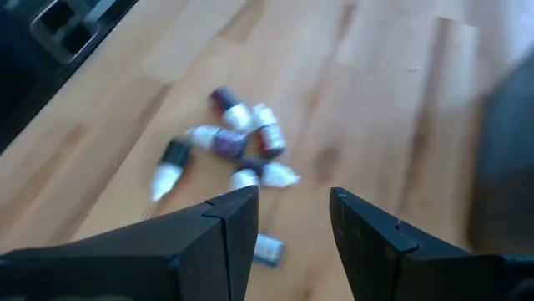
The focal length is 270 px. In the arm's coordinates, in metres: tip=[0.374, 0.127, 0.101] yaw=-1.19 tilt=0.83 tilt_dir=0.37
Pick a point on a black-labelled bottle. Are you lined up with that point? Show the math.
Black-labelled bottle: at (234, 111)
Going straight down, the gripper lands at: (284, 241)
Gap right in the picture ~ -0.040 m
Gap up in the picture ~ 0.101 m
Picture right, in the arm's axes = (cos(yaw), sin(yaw)) = (cos(-1.19), sin(-1.19)) = (0.372, -0.928)
Picture up, in the arm's axes = (-sin(yaw), cos(yaw)) = (0.928, 0.372)
Move = gap right * picture right + gap up * picture up = -0.040 * (0.372, -0.928) + 0.101 * (0.928, 0.372) = (0.079, 0.075) m
New position = tip + move = (0.374, 0.127) + (0.079, 0.075) = (0.453, 0.202) m
Length of the move = sqrt(0.079**2 + 0.075**2) = 0.109 m
Lined up (within 0.02 m)? 0.109 >= 0.02, so no
